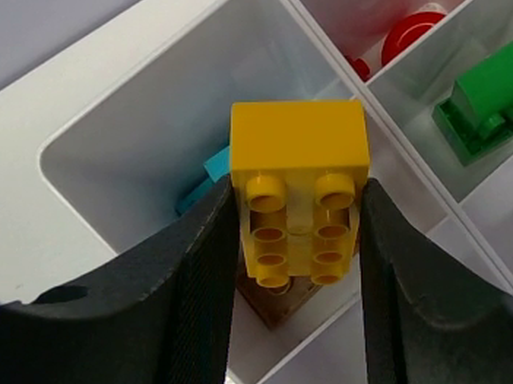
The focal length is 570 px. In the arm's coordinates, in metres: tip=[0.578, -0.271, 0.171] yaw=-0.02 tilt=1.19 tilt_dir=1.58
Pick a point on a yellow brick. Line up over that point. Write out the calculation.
Yellow brick: at (301, 161)
Going straight down, the gripper lands at: (301, 188)
Gap right in the image: about 0.003 m
Gap up in the image: about 0.002 m
Image right, in the arm's axes = (cos(yaw), sin(yaw)) = (cos(-0.02), sin(-0.02)) = (1.000, -0.020)
Image up, in the arm's axes = (-sin(yaw), cos(yaw)) = (0.020, 1.000)
Move = gap right * image right + gap up * image up = 0.003 * (1.000, -0.020) + 0.002 * (0.020, 1.000) = (0.003, 0.002) m
New position = tip + move = (0.578, -0.271) + (0.003, 0.002) = (0.581, -0.269) m
Length of the move = sqrt(0.003^2 + 0.002^2) = 0.004 m
Lined up to begin with (within 0.02 m)? 0.004 < 0.02, so yes
